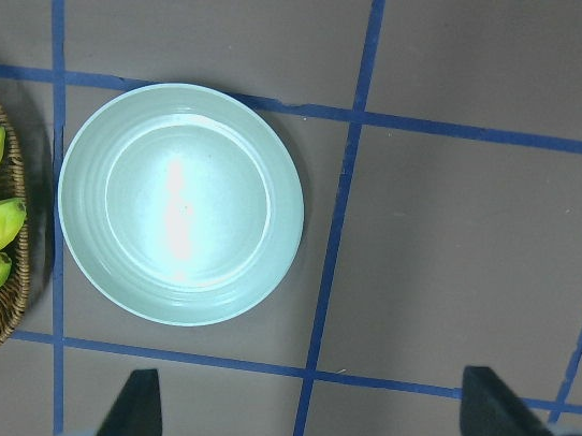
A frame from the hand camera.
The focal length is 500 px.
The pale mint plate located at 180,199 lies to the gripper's left.
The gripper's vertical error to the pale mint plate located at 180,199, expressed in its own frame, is 0.032 m up.
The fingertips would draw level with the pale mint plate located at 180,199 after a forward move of 0.267 m.
